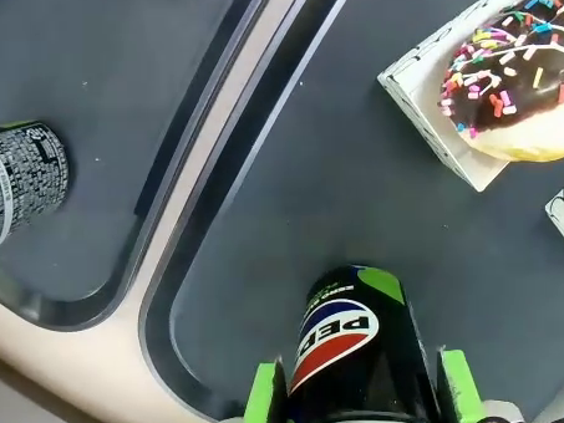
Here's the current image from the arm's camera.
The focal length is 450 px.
Which lies at a shorter distance from the camera: the can @ (351, 363) or the surface at (108, 350)? Reply in plain English.
Answer:
That's the can @ (351, 363).
I want to know how far the surface at (55, 91) is from the camera. No need to be exact. Reply in plain English.
Answer:
The depth is 203 mm.
How far from the camera would you say the surface at (374, 85) is? No need to be exact. Reply in plain English.
Answer:
That's 192 mm.
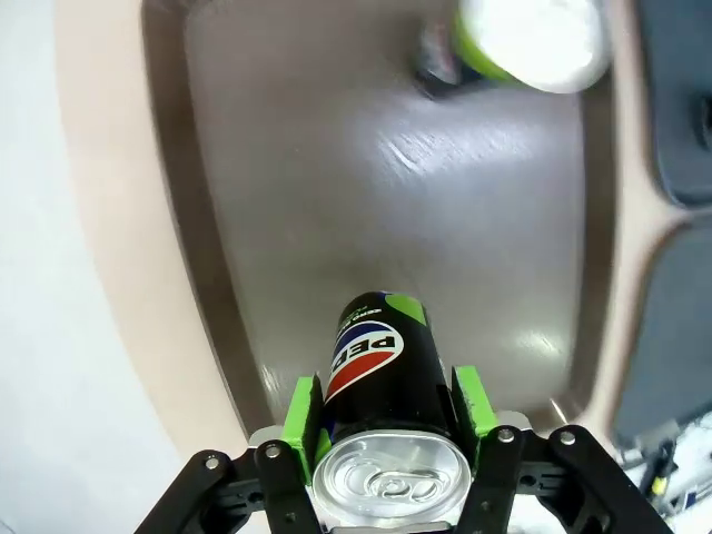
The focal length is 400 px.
Which lies at a shorter distance from the camera: the surface at (609, 482) or the can @ (384, 373)? Reply in plain English.
Answer:
That's the surface at (609, 482).
I want to know how far the surface at (298, 248) is from the camera. No need to be exact. Reply in plain English.
Answer:
The depth is 260 mm.
How far from the camera would you say the surface at (251, 179) is? No need to be exact. Reply in plain English.
Answer:
That's 241 mm.
